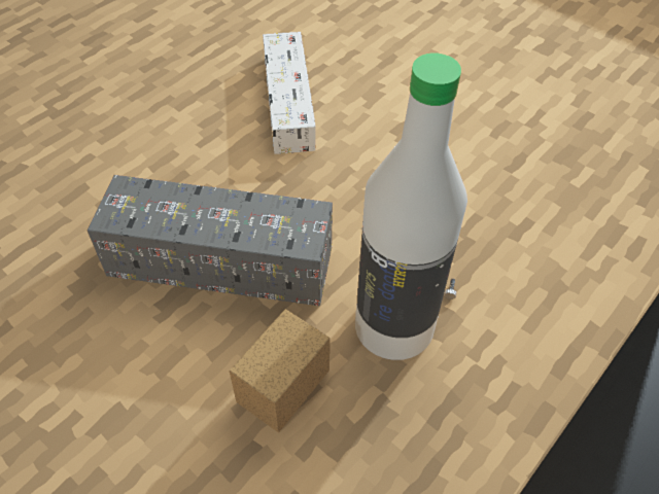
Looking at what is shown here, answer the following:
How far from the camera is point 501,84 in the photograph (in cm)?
87.3

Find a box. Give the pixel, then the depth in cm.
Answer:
(281, 369), 55.6 cm

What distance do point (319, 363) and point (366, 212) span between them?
153mm

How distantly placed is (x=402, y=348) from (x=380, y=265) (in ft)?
0.391

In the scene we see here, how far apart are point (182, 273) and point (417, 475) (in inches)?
11.26

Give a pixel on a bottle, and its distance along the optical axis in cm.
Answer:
(412,220), 47.9 cm

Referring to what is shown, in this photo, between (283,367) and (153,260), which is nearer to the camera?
(283,367)

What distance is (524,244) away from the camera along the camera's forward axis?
2.347 feet

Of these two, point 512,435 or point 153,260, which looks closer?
point 512,435

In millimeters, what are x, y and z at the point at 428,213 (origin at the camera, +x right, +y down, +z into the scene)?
(69, -23, 476)

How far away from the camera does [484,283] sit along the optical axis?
0.684 m

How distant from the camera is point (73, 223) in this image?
72.6 centimetres

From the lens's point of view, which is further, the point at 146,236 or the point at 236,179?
the point at 236,179

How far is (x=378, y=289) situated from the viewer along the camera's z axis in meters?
0.554

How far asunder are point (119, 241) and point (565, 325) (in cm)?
43.0

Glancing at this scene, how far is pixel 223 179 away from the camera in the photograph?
76.8 centimetres

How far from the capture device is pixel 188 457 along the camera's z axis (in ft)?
1.880

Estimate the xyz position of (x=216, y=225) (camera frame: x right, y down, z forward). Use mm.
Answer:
(-104, -20, 631)

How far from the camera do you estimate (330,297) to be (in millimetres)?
672
